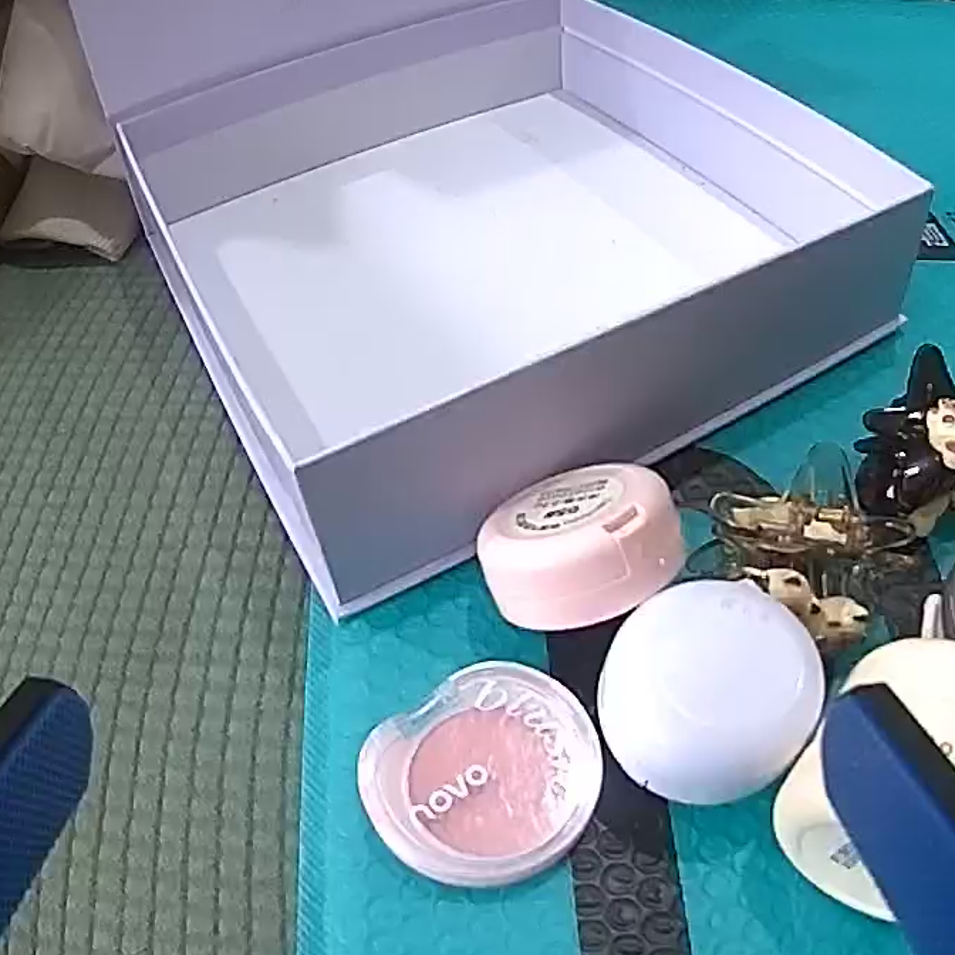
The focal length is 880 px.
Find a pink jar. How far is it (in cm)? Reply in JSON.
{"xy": [581, 542], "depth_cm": 19.2}
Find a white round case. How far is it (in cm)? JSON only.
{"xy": [705, 688], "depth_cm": 17.2}
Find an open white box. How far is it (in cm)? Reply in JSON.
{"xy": [516, 253], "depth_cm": 32.7}
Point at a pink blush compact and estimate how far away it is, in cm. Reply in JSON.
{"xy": [478, 769], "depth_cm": 18.6}
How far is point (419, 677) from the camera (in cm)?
21.4
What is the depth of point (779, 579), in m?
0.201
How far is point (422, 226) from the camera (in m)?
0.344
